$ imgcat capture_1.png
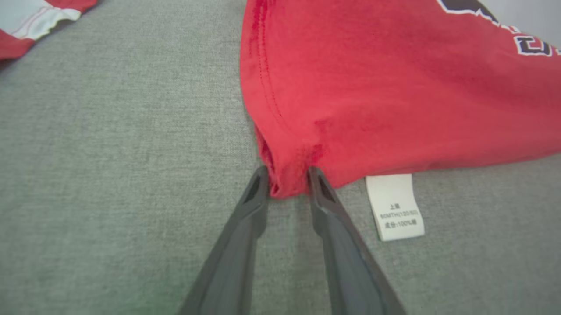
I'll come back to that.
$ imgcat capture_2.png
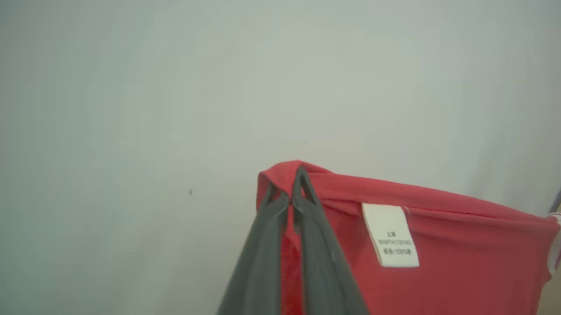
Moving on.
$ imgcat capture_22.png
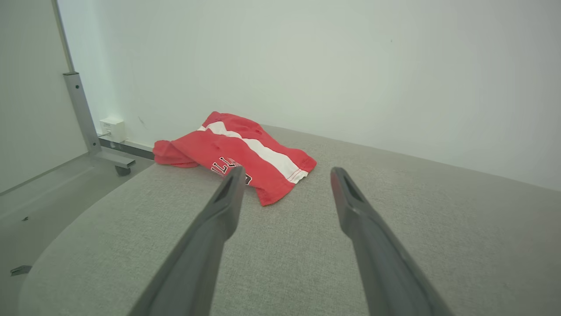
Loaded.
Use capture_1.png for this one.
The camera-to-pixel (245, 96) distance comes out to 122 mm.
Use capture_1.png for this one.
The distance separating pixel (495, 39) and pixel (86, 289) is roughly 309 mm.
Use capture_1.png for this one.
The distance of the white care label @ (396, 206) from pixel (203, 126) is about 108 mm.
